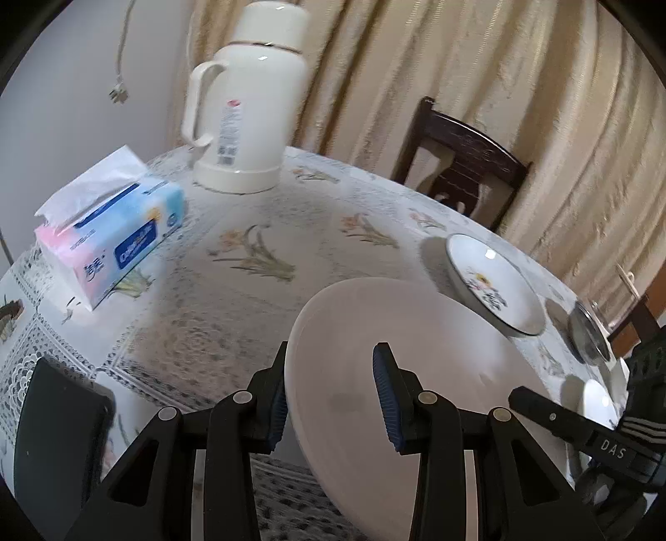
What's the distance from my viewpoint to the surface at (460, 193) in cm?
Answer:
68.1
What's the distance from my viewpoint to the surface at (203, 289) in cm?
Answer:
17.7
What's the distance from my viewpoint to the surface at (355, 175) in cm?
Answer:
42.5
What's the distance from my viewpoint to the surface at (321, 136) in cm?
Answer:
63.6
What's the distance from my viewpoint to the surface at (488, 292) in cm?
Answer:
30.1
